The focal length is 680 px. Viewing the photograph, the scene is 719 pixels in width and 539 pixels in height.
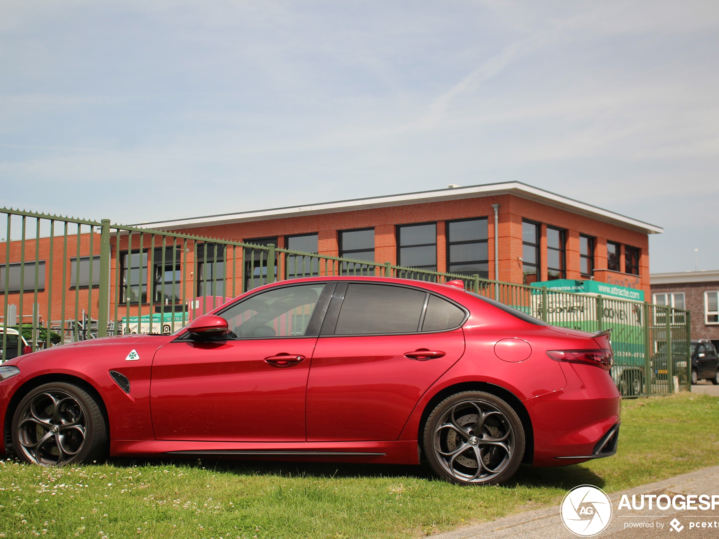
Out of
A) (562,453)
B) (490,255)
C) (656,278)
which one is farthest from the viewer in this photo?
(656,278)

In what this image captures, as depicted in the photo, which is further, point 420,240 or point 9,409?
point 420,240

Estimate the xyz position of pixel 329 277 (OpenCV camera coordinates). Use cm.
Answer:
(-23, 7, 536)

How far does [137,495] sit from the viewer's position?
166 inches

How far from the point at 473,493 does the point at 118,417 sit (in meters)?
2.60

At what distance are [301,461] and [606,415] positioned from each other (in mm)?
2330

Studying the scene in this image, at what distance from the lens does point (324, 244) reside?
29.2 meters

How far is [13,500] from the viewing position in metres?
3.88

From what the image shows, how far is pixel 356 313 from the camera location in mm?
5114

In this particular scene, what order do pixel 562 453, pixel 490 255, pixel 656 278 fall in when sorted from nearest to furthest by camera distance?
pixel 562 453 < pixel 490 255 < pixel 656 278

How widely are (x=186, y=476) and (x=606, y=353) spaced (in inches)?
123

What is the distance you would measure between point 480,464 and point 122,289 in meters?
6.67

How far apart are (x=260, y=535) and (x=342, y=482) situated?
130cm

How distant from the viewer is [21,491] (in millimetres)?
4058

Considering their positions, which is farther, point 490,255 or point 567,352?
point 490,255

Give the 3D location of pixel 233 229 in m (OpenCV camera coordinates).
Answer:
(-5.80, -1.85, 31.32)

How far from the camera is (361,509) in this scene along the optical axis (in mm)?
4118

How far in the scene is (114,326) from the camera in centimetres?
664

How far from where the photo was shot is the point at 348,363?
4874mm

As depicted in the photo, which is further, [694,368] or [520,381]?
[694,368]

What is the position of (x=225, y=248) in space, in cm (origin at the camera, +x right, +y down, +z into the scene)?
(-151, -24, 767)

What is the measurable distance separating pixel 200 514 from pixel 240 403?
3.66 ft

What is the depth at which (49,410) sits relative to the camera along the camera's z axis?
5084mm
